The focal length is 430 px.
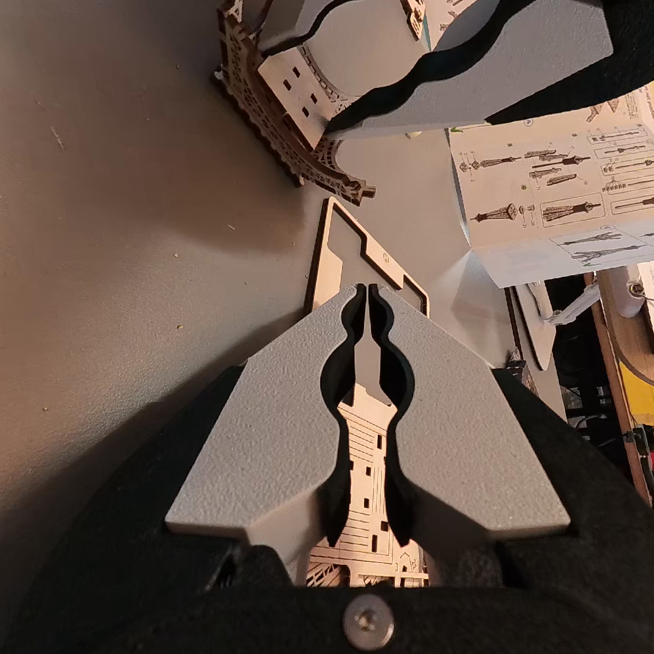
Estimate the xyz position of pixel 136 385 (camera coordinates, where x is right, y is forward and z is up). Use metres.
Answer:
(-0.043, 0.105, -0.014)

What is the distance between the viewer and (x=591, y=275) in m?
1.332

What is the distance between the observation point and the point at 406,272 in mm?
232

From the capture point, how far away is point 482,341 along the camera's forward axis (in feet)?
1.016

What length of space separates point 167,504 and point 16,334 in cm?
4.8

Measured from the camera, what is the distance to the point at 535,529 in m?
0.061

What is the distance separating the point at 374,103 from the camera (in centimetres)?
15.4

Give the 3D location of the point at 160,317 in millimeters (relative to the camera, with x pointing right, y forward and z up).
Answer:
(-41, 113, 3)

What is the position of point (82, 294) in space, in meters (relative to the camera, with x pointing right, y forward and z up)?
(-0.053, 0.100, 0.007)

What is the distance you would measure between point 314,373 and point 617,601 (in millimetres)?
63

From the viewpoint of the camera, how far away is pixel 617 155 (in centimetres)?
31.8

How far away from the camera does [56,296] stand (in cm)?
9.6

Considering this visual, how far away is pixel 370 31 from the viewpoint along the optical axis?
262 millimetres

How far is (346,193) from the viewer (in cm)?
15.8
